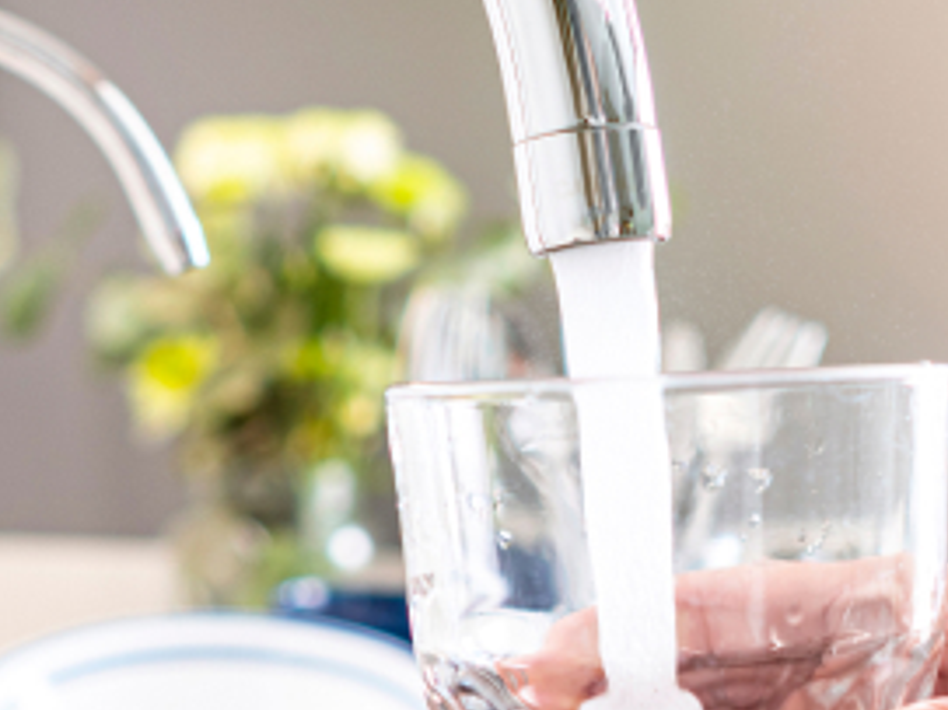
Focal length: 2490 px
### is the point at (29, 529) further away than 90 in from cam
no

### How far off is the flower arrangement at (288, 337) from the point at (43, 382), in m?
It's about 0.220 m.

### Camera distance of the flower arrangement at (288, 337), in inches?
Estimated at 48.4 in.

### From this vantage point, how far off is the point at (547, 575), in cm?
Its depth is about 39.2 cm.

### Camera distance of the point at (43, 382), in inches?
54.3 in or so.

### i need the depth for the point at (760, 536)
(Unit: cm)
The camera is 39.4 cm from the point at (760, 536).

